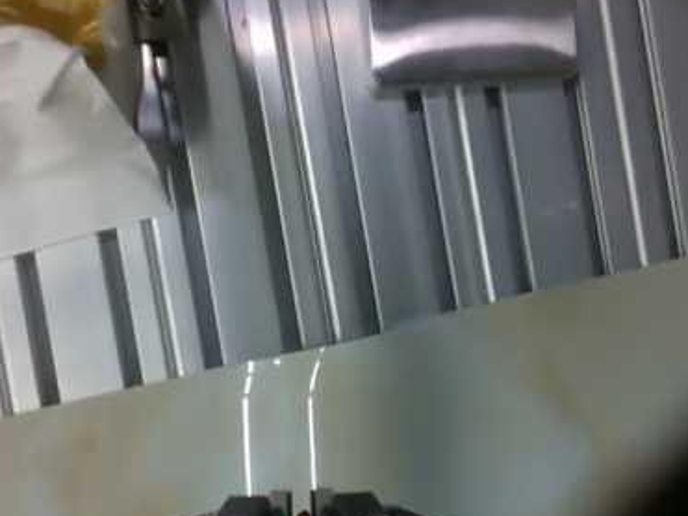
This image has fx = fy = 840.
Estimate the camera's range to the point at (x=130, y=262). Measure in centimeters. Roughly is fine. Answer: It's roughly 40 cm from the lens.
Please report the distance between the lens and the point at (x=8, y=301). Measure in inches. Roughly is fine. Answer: About 15 in from the camera.
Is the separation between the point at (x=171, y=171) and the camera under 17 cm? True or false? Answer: false
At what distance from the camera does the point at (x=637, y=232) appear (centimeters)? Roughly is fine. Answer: Maybe 42 cm.
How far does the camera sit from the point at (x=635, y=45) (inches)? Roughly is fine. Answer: Estimated at 17 in.
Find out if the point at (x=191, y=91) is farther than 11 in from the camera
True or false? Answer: true
